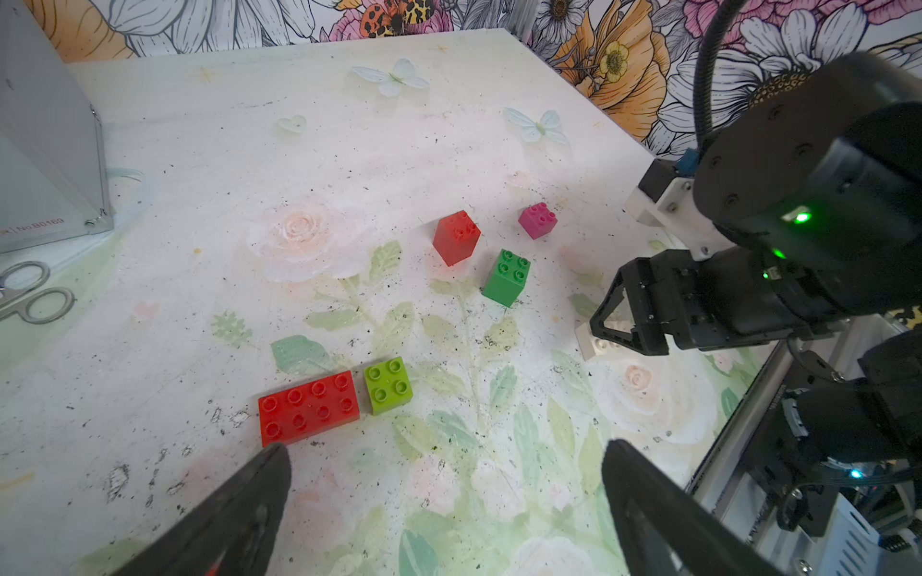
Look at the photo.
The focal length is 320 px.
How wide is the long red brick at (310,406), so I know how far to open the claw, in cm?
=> 3.4cm
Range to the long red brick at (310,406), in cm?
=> 22.6cm
